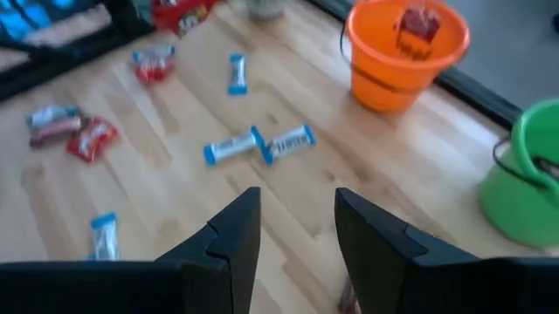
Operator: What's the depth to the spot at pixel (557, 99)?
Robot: 317 mm
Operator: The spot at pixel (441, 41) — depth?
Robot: 431 mm
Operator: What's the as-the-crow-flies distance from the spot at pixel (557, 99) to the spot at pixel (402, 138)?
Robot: 186 mm
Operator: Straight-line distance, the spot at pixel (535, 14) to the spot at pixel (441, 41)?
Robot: 2201 mm
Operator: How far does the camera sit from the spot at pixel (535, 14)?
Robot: 1880 mm
